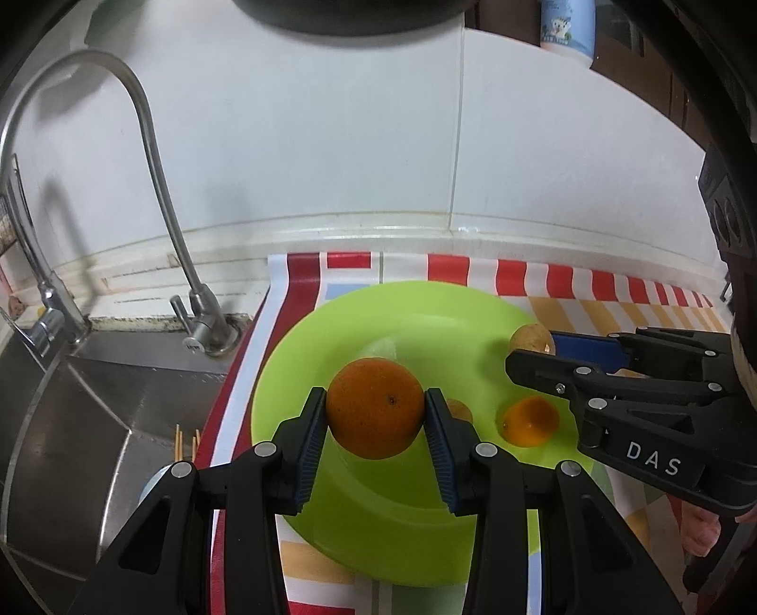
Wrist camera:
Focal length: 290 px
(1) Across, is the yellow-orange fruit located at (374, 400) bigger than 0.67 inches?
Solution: Yes
